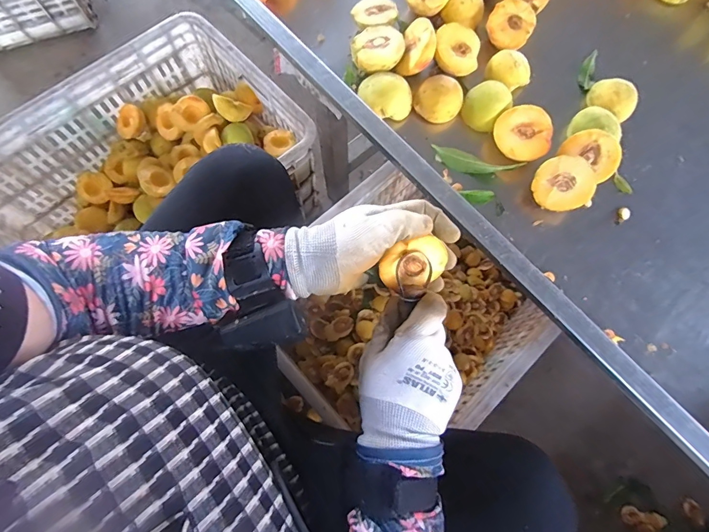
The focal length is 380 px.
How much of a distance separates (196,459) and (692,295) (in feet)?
1.691

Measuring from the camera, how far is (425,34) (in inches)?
17.80

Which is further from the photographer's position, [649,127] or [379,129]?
[649,127]

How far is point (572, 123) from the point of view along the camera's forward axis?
0.472 meters

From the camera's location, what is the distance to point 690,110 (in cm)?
49.9

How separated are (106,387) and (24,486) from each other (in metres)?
0.063

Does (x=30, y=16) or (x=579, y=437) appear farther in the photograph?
(x=30, y=16)

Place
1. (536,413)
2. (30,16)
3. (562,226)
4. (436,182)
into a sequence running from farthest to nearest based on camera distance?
(30,16)
(536,413)
(562,226)
(436,182)

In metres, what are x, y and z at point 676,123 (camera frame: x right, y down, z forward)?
(0.413, -0.183, 0.490)

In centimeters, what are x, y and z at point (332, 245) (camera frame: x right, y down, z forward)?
(-1.7, -1.6, 30.0)

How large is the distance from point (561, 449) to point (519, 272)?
1.802 ft

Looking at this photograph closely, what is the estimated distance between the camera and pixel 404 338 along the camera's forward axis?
319 millimetres

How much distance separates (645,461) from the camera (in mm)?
718

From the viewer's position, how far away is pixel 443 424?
12.85 inches

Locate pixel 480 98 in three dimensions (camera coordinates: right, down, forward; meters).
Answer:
(0.151, -0.201, 0.459)

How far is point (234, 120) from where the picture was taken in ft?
2.157

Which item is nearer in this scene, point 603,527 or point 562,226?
point 562,226

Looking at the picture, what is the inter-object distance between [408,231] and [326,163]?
0.457m

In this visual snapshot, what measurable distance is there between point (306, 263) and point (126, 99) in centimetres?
63.2

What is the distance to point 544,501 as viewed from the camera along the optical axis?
35.1cm

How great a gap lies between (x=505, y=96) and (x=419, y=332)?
317 mm

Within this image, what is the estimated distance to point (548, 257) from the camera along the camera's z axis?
0.431 m

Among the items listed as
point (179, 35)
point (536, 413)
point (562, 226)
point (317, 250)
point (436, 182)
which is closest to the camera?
point (317, 250)
